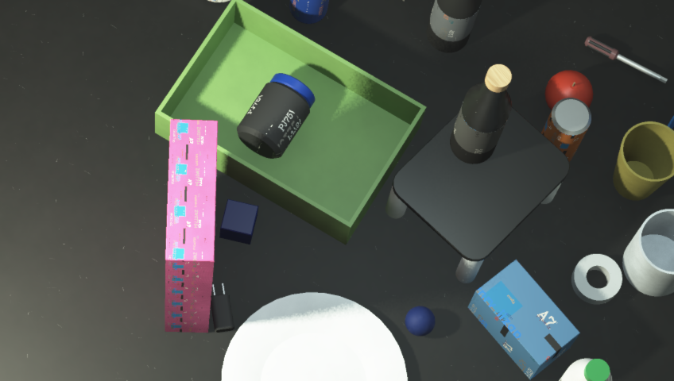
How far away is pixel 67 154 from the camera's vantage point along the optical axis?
111.96 inches

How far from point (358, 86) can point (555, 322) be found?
16.77 inches

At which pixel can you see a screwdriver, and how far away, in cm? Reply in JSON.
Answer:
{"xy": [615, 55], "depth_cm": 293.9}

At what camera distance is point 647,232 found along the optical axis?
2.857 meters

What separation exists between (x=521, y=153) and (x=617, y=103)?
224 mm

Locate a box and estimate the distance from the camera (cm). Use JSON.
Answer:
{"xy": [190, 225], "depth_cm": 249.3}

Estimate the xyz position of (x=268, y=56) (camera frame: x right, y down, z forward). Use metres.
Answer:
(-0.094, -0.184, 2.910)

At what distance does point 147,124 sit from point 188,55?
0.116m

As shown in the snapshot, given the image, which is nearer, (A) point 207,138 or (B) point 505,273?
(A) point 207,138

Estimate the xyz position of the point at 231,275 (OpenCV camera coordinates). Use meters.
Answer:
(-0.139, 0.112, 2.806)

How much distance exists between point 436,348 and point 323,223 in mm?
223

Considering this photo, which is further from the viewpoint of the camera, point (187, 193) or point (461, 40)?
point (461, 40)

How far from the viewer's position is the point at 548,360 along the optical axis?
2.741 m

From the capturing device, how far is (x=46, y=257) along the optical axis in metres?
2.794

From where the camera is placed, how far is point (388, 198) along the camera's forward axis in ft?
9.381

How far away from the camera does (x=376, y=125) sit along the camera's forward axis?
289.0 cm

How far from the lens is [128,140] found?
285.7 cm

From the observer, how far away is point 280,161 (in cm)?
286.1
